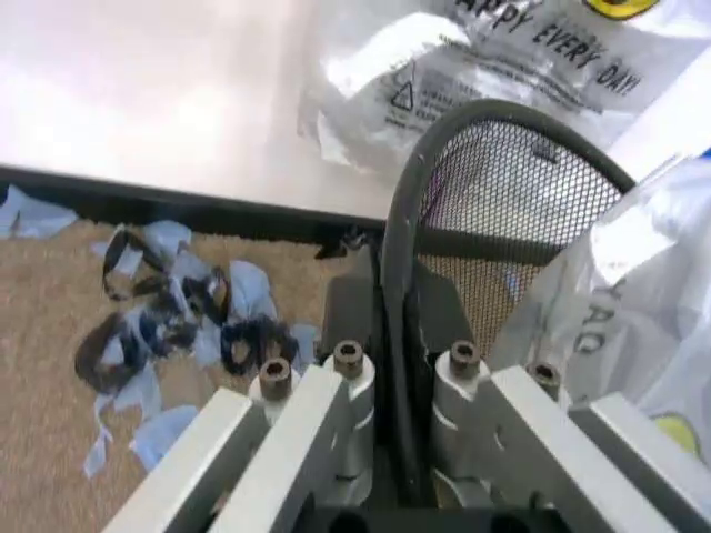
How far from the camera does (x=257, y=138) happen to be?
362mm

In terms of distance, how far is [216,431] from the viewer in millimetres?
71

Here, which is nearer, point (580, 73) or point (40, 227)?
point (580, 73)

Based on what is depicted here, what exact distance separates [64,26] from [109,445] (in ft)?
0.862

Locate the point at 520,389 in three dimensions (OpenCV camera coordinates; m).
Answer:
(0.034, 0.018, 0.075)

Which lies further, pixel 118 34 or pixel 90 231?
pixel 90 231

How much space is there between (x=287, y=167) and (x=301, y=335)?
6.11 inches

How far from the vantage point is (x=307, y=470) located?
0.066m

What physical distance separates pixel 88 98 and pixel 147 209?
11.1cm

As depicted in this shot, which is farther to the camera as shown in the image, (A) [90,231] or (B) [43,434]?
(A) [90,231]

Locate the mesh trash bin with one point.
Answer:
(521, 212)

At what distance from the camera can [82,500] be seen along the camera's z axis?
30.8cm

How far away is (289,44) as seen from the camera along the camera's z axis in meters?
0.299

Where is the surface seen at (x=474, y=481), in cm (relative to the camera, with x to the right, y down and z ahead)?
(3.0, 4.0, 9.0)

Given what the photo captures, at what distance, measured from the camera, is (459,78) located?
0.263 meters

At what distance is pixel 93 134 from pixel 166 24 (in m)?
0.118

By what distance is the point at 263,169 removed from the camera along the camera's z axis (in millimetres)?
393

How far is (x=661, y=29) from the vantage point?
273 millimetres
